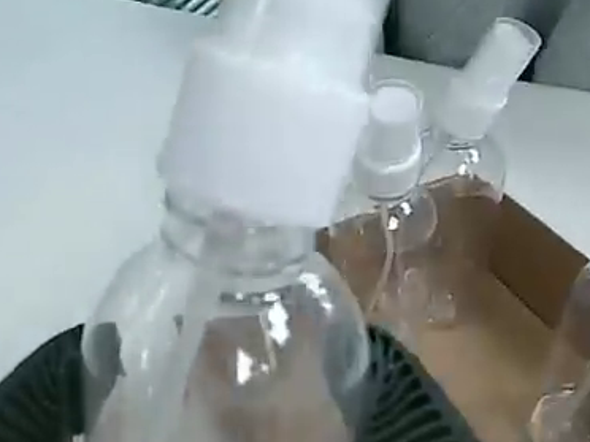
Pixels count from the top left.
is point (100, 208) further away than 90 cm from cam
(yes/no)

No.

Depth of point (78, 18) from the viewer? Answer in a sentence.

The scene depth at point (78, 18) is 61.7 cm.

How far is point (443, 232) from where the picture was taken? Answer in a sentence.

From the lens, point (443, 232) is about 31.9 cm away.

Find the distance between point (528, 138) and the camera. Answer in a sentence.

By my estimate, point (528, 138) is 46.1 cm from the camera.

